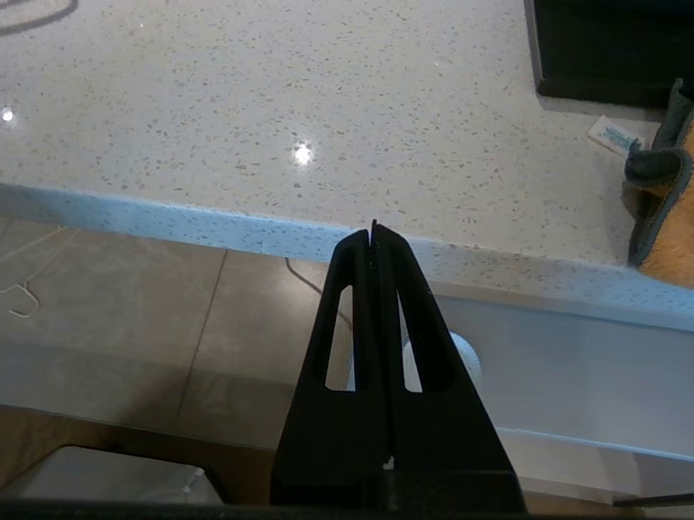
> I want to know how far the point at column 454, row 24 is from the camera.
I'd say 13.2in.
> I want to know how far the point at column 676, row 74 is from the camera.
I'd say 12.6in.
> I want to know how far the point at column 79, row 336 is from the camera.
I'd say 43.7in.
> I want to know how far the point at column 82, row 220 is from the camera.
I'd say 11.1in.
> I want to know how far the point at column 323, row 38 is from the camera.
I'd say 12.7in.
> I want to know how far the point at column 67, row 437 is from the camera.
I'd say 39.8in.
